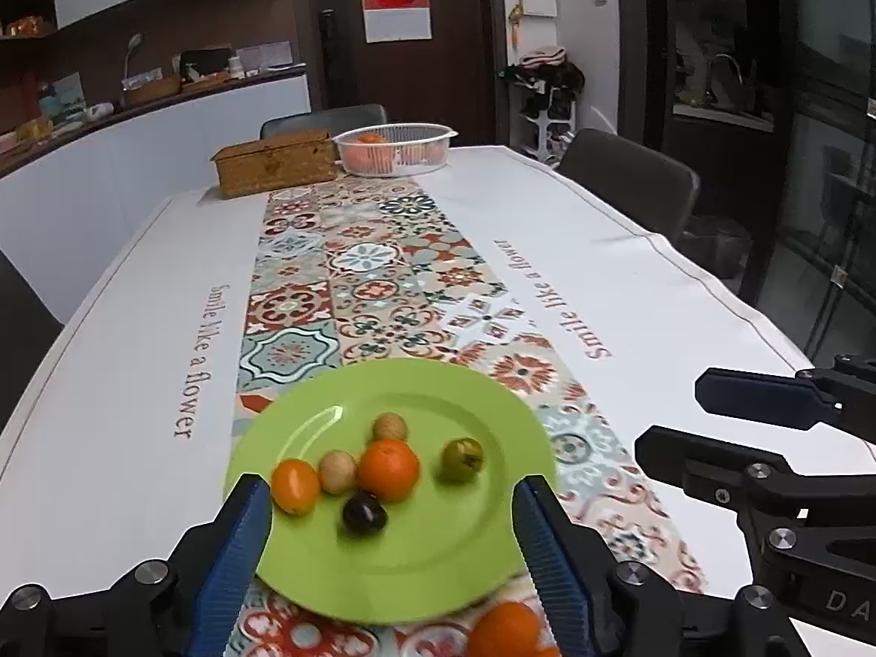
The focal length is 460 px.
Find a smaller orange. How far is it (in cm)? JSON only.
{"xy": [390, 469], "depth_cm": 27.6}
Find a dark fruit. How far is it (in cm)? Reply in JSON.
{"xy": [365, 516], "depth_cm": 26.0}
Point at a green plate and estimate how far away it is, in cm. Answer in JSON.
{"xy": [444, 550], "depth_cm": 25.7}
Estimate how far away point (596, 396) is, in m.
0.35
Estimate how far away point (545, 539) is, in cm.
9.3
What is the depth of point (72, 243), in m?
1.25
